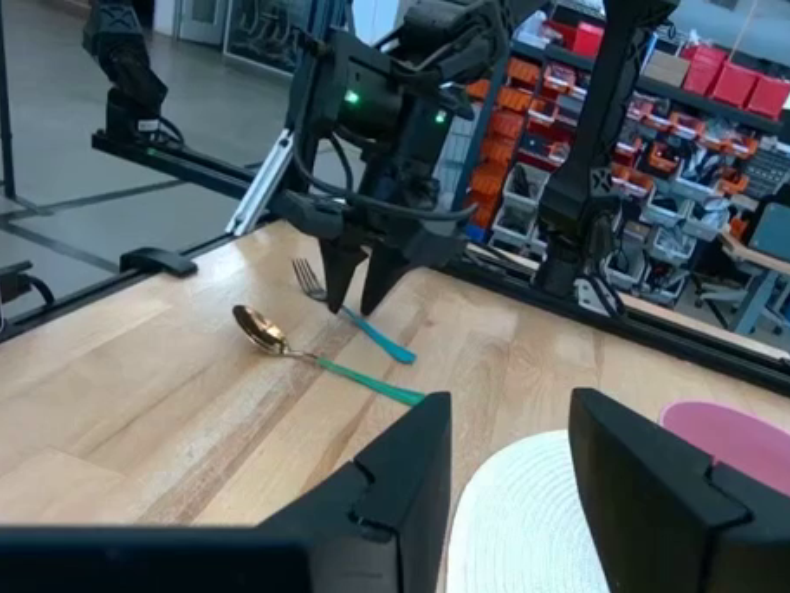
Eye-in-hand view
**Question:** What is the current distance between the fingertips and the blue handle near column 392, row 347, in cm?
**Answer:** About 40.4 cm straight-line.

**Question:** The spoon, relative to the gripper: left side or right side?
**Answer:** Left, judging by the image.

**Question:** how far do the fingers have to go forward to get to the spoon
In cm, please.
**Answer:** 31.0 cm.

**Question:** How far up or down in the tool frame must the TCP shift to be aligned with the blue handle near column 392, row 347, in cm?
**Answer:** Shift 15.0 cm down.

